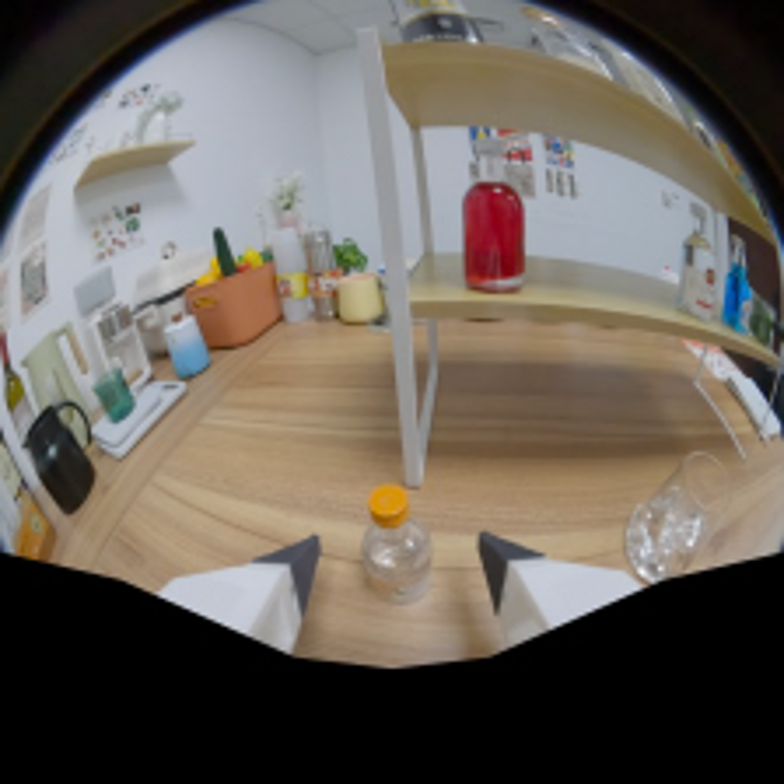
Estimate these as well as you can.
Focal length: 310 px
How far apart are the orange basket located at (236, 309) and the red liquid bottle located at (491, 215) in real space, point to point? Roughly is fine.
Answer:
About 541 millimeters apart.
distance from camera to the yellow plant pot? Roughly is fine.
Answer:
About 571 millimeters from the camera.
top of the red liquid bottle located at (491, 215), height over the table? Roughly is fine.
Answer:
Its top is 250 millimeters up.
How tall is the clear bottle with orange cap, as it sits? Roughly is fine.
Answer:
I'd say 98 millimeters.
